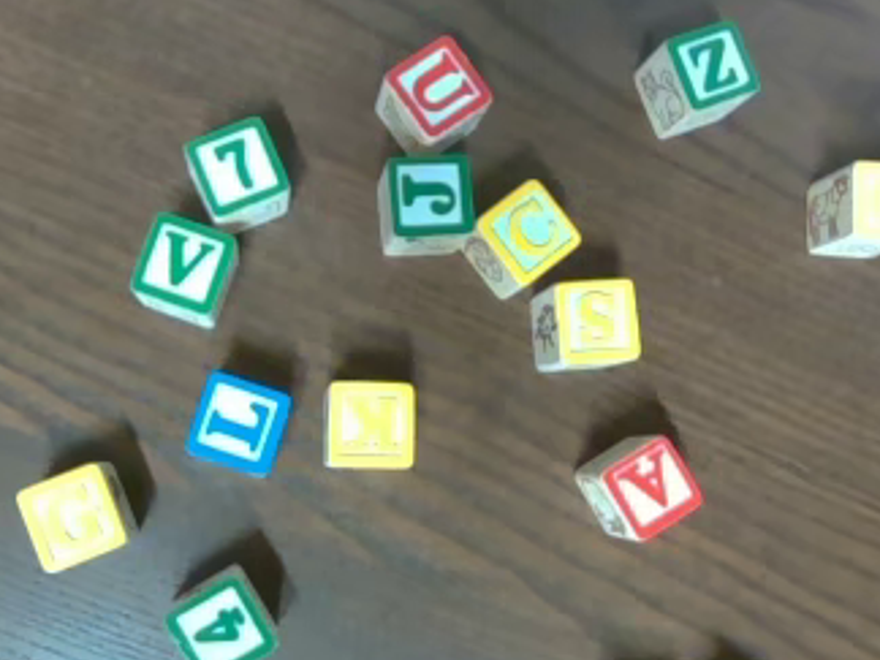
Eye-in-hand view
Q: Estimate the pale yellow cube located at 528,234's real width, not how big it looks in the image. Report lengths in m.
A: About 0.037 m
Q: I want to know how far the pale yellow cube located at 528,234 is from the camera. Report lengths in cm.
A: About 32.0 cm
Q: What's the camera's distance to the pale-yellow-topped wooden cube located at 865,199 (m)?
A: About 0.333 m
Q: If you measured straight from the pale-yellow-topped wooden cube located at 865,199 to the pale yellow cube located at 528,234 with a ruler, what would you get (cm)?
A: About 13.3 cm
